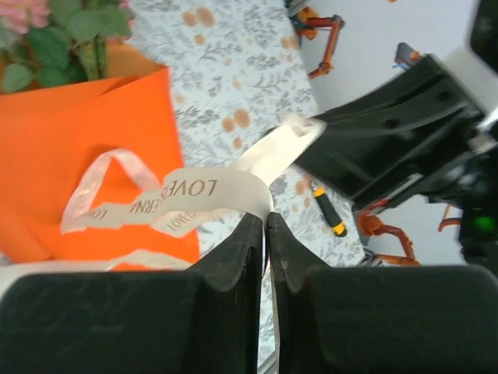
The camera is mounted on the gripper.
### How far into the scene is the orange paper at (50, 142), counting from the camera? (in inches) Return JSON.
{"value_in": 14}

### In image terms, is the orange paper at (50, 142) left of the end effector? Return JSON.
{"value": true}

